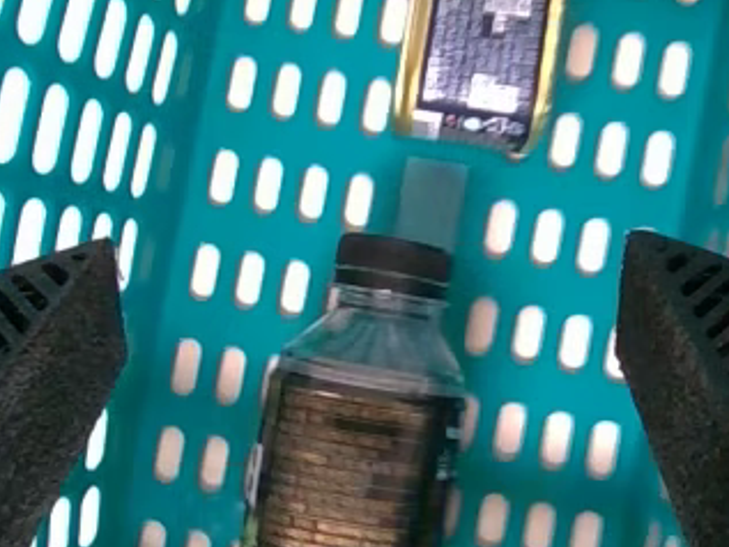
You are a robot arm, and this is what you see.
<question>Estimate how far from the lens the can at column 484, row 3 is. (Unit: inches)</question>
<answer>11.6in</answer>
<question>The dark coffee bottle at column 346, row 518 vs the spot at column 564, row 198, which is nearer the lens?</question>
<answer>The dark coffee bottle at column 346, row 518</answer>
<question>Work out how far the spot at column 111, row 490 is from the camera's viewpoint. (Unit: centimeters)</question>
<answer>35.4cm</answer>
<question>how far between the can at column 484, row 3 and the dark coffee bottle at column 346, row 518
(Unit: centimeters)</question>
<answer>17.2cm</answer>
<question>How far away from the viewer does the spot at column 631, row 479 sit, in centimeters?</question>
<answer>33.7cm</answer>
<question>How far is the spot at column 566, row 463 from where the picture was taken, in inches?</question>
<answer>13.4in</answer>
